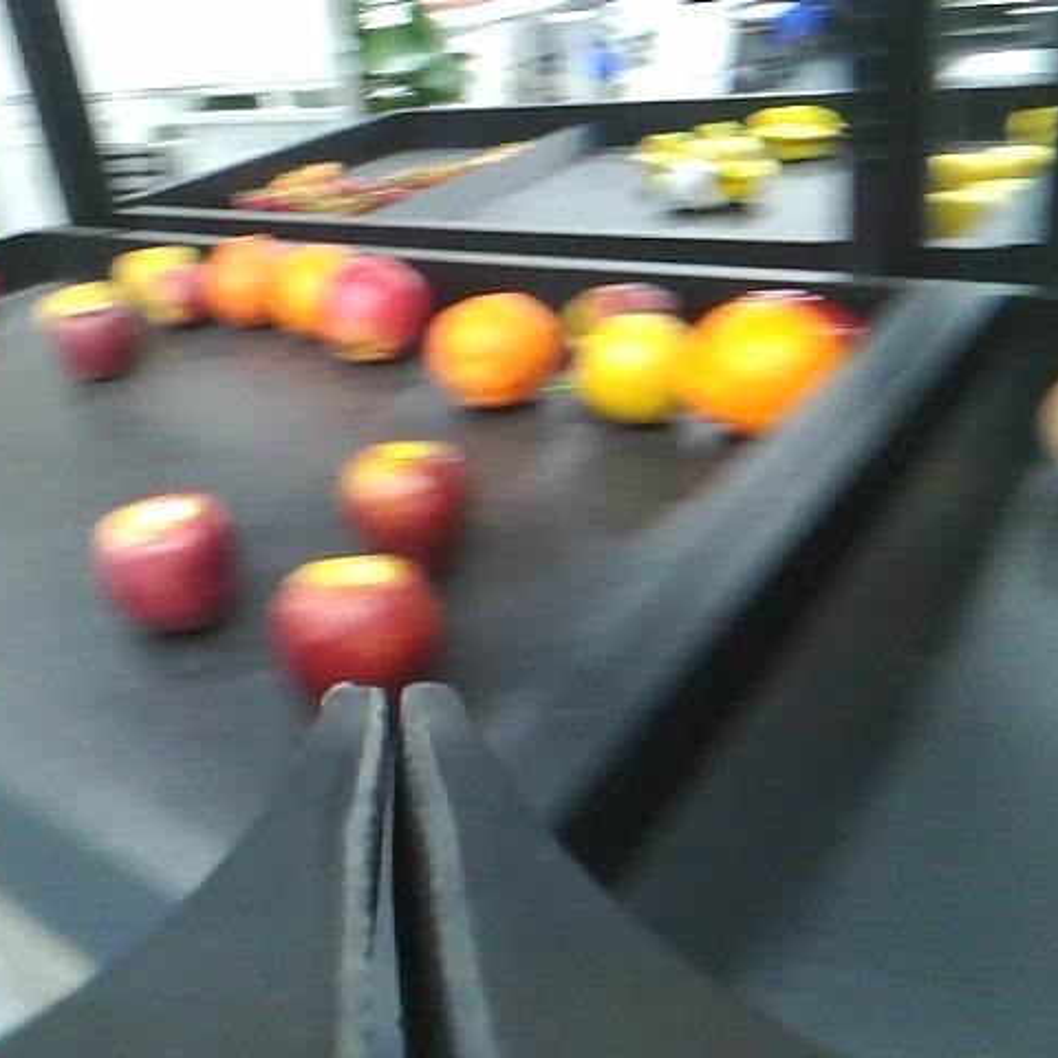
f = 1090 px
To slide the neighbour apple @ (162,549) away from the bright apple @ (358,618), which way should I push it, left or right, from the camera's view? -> Left
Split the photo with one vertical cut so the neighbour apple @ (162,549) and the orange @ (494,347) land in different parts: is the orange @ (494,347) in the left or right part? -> Right
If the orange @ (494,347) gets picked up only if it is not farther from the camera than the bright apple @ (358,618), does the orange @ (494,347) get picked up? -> No
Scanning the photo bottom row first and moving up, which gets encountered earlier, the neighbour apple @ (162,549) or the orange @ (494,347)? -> The neighbour apple
